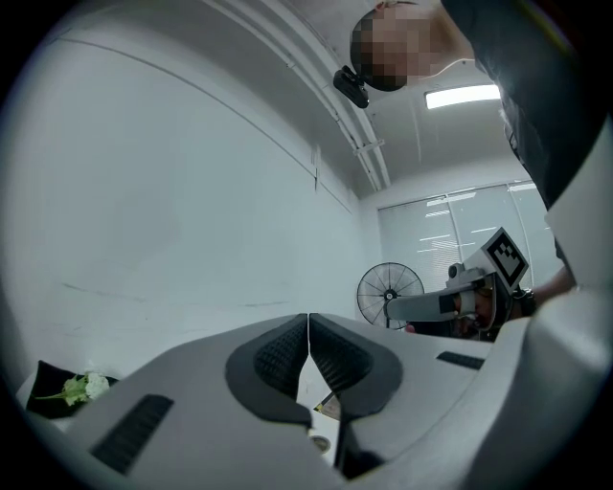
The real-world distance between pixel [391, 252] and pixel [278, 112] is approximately 84 inches.
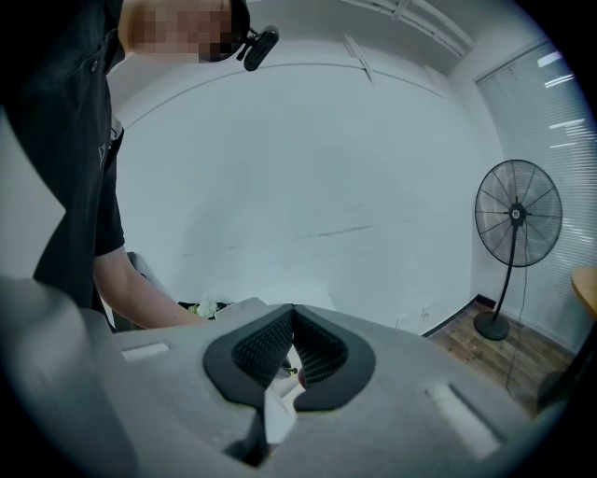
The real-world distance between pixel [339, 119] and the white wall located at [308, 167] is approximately 14 inches.
